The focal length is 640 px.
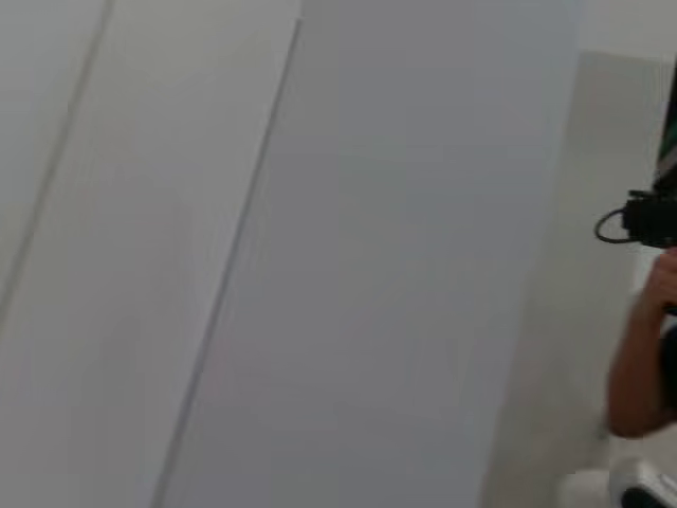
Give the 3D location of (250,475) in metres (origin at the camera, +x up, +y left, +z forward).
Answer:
(-0.267, 0.099, 0.789)

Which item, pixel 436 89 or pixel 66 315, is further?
pixel 436 89

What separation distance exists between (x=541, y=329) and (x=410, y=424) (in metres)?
0.71

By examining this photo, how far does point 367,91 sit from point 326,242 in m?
0.21

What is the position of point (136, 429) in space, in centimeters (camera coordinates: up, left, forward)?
(-18.3, 20.6, 68.9)

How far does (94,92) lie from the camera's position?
48.8cm

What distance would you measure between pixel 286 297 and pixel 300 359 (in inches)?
3.14

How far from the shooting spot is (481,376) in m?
0.78

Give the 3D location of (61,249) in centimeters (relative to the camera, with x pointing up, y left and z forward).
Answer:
(0.6, 20.4, 49.2)

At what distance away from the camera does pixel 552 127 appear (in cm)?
83.8

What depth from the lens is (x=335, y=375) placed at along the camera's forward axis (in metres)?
0.80

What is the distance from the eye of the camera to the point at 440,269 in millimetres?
806

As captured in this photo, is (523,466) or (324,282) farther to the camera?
(523,466)

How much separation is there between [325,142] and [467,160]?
185 mm

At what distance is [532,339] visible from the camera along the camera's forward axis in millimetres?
1390

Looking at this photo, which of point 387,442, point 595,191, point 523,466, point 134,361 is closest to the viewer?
point 134,361

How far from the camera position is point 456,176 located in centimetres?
82.6

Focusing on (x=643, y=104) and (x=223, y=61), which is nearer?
(x=223, y=61)

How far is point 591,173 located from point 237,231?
3.126 ft

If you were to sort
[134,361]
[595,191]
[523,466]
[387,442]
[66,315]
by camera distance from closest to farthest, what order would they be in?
[66,315]
[134,361]
[387,442]
[523,466]
[595,191]

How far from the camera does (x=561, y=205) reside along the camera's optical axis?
144.1cm

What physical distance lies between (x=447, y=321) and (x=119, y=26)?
1.629 feet

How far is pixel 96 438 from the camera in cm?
61.4
